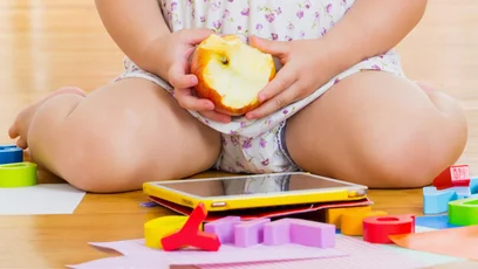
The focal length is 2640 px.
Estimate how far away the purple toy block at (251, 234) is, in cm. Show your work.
Edge pixels: (234, 245), (269, 221)
True size ≈ 3.0 cm
Apparent size = sqrt((269 - 234)^2 + (245 - 221)^2) = 42 px
Distance from the camera = focal length * true size / apparent size = 2640 * 3.0 / 42 = 188.6 cm
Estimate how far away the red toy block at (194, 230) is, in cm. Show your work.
Edge pixels: (160, 242), (220, 242)
True size ≈ 4.1 cm
Apparent size = 220 - 160 = 60 px
Distance from the camera = focal length * true size / apparent size = 2640 * 4.1 / 60 = 180.4 cm
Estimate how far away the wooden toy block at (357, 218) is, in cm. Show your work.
Edge pixels: (339, 219), (386, 215)
True size ≈ 3.3 cm
Apparent size = sqrt((386 - 339)^2 + (219 - 215)^2) = 47 px
Distance from the camera = focal length * true size / apparent size = 2640 * 3.3 / 47 = 185.4 cm
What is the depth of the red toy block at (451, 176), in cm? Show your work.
Edge pixels: (432, 181), (470, 177)
True size ≈ 2.9 cm
Apparent size = sqrt((470 - 432)^2 + (181 - 177)^2) = 38 px
Distance from the camera = focal length * true size / apparent size = 2640 * 2.9 / 38 = 201.5 cm
